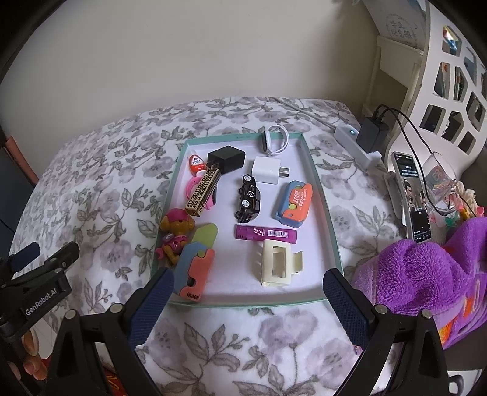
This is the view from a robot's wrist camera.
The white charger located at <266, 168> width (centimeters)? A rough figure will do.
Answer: 4
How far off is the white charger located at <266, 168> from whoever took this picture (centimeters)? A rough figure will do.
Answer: 28
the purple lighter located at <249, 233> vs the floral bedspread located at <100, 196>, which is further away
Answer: floral bedspread
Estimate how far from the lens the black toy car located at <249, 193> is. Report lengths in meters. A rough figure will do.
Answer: 0.25
